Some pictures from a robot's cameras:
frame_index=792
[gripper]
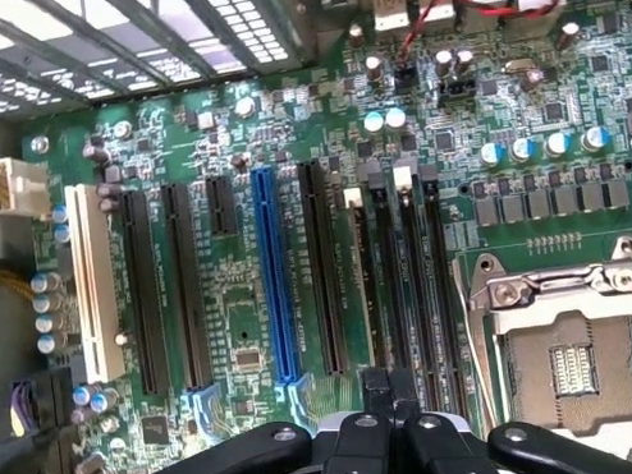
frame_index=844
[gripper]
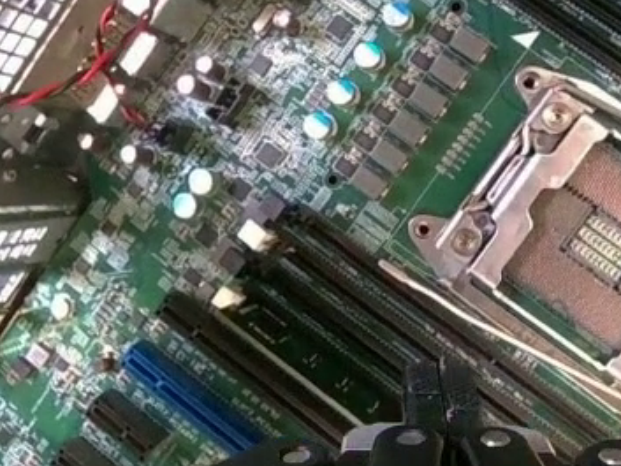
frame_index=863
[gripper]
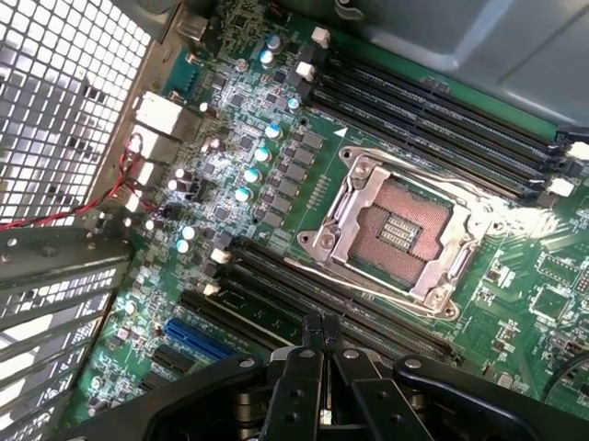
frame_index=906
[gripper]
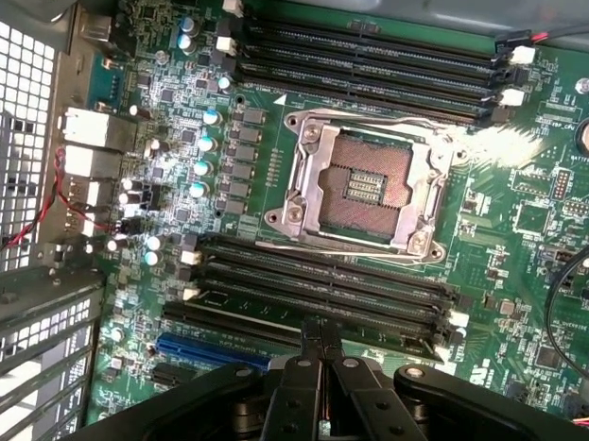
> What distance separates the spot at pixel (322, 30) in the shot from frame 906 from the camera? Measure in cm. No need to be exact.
approximately 20 cm
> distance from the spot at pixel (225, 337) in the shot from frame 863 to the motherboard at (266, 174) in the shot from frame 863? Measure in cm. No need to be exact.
approximately 11 cm
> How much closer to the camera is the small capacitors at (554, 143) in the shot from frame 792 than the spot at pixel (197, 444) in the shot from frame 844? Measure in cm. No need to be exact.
4 cm
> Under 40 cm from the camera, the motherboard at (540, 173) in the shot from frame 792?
yes
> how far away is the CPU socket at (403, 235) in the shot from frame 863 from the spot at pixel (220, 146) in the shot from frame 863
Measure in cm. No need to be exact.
approximately 12 cm
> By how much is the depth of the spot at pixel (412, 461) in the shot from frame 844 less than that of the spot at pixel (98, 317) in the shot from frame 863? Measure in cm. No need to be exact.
13 cm
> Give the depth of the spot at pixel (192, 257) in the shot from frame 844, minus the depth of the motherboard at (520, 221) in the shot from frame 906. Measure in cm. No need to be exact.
3 cm
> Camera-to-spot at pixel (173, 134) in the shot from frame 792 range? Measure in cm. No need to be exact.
approximately 23 cm
